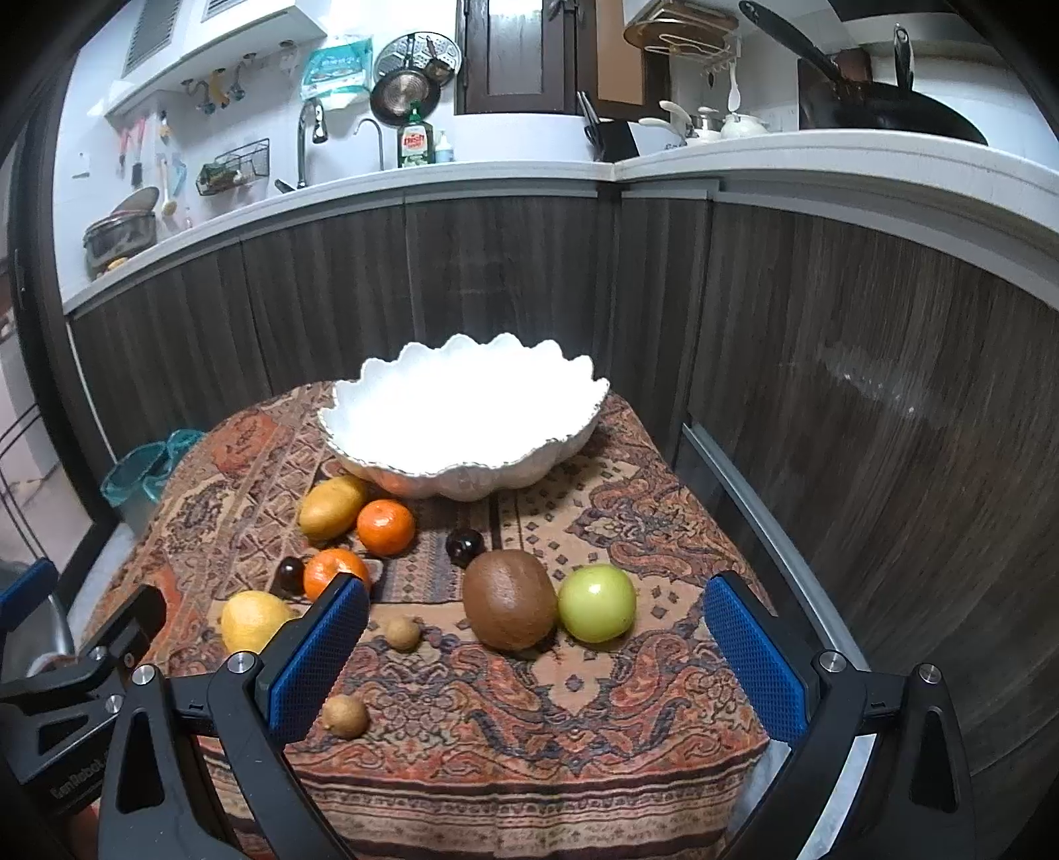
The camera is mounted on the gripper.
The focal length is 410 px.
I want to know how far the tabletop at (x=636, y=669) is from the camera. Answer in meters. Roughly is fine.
0.22 m

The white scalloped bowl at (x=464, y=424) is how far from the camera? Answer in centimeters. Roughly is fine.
44 cm

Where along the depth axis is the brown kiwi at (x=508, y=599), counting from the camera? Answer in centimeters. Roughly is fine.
21 cm

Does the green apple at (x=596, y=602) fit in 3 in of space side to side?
yes

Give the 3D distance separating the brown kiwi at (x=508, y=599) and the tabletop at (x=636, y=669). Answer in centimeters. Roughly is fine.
9 cm

